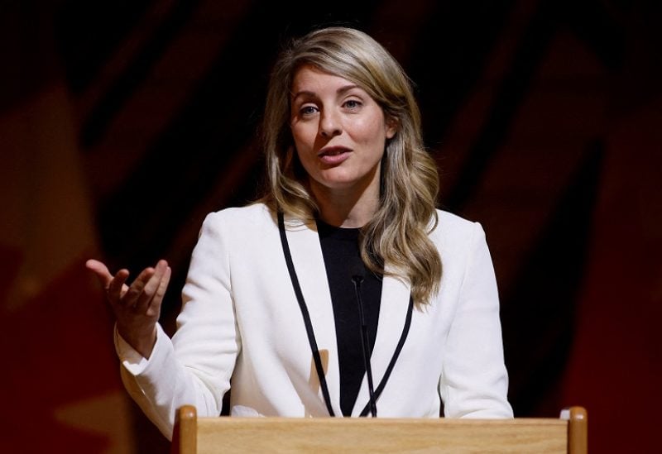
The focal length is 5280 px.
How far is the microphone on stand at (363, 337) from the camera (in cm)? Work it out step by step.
Opposite edges: (359, 275), (368, 413)
Actual size ≈ 18.7 cm
Size in pixels = √((368 - 359)² + (413 - 275)²) = 138 px
Depth = focal length · actual size / size in pixels = 5280 · 18.7 / 138 = 715.5 cm
